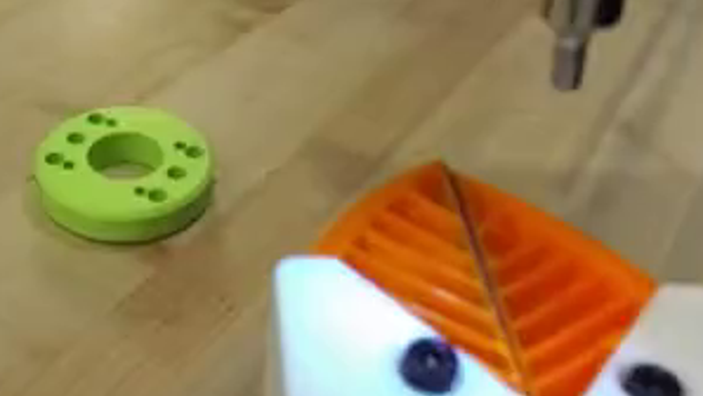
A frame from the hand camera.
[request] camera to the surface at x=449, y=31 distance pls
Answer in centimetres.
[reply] 61
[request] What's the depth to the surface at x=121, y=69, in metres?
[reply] 0.51
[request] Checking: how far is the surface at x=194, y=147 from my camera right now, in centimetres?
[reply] 43
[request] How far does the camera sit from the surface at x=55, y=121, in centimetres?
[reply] 46
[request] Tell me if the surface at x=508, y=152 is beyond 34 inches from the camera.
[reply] No
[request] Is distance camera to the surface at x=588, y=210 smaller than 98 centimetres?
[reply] Yes
